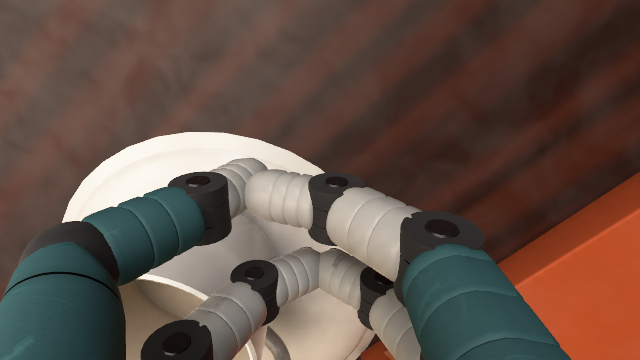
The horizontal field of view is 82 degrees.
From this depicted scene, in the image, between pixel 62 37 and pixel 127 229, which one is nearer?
pixel 127 229

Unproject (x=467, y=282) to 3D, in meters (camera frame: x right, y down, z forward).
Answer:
(0.025, 0.017, 0.063)

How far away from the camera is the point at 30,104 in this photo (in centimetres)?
23.8

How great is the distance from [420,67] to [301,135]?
3.31 inches

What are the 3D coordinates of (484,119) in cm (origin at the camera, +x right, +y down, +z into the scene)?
(10.3, -3.8, 23.1)

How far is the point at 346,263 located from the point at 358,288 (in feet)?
0.04

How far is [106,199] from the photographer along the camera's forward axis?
25.2cm

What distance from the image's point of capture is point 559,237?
248mm

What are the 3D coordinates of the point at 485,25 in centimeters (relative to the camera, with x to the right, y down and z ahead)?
(9.4, -8.8, 20.9)

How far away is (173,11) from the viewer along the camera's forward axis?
0.21 metres

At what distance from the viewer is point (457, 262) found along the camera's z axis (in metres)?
0.07

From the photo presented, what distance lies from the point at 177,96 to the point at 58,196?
0.12 m

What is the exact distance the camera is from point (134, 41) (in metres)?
0.22

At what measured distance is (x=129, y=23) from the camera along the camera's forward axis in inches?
8.50

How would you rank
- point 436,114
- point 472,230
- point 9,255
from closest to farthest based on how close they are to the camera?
point 472,230
point 436,114
point 9,255

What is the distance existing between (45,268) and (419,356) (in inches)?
3.45

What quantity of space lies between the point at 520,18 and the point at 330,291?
0.19 meters

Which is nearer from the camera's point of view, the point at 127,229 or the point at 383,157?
the point at 127,229

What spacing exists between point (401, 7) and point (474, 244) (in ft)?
0.57

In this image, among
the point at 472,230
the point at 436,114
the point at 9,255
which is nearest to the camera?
the point at 472,230

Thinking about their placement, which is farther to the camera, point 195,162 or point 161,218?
point 195,162

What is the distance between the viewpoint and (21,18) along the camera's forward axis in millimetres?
217

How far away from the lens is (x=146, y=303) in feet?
0.86
